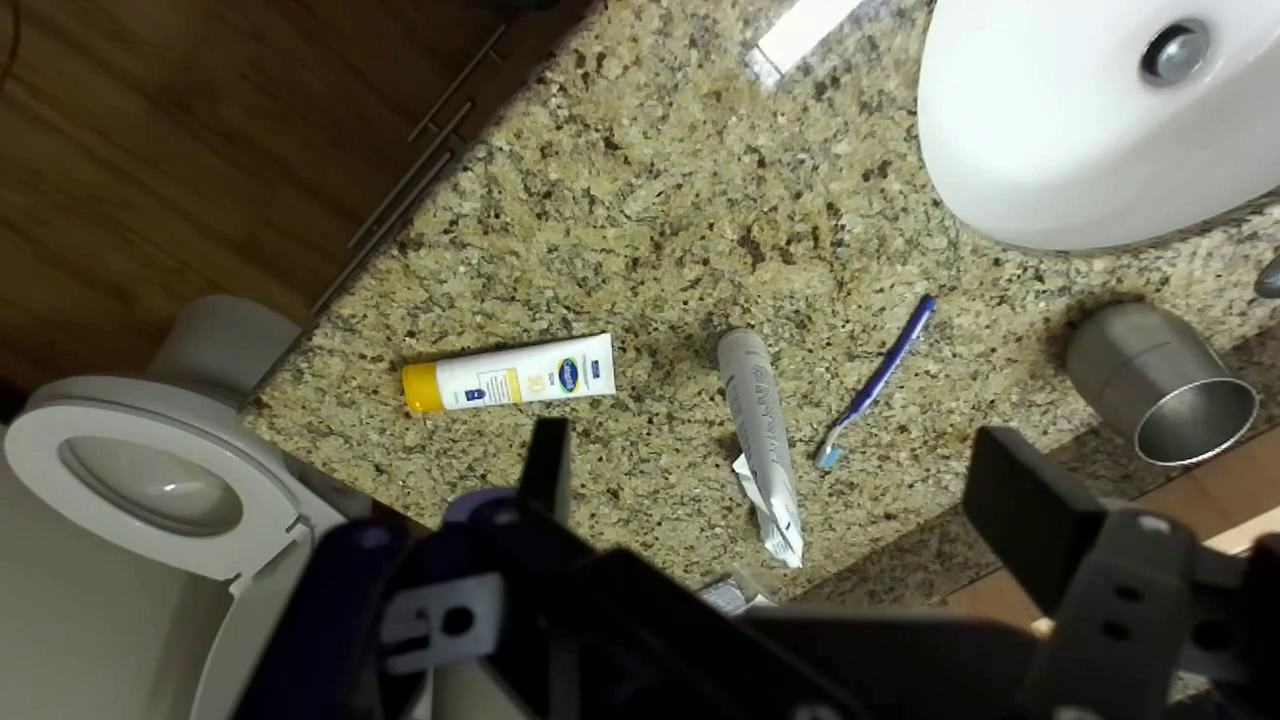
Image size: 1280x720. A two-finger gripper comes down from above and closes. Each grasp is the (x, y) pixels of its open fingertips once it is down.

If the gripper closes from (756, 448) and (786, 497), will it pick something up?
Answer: No

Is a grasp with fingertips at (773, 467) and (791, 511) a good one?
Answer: No

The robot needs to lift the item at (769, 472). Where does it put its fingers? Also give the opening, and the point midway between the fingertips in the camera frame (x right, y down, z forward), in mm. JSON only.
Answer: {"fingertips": [[755, 506], [811, 473]], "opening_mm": 43, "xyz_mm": [90, 80, 462]}

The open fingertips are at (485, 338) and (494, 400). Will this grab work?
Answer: Yes

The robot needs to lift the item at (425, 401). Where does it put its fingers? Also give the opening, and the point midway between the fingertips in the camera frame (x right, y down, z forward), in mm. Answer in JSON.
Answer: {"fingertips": [[496, 324], [512, 411]], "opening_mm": 88, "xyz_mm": [-107, 5, 583]}

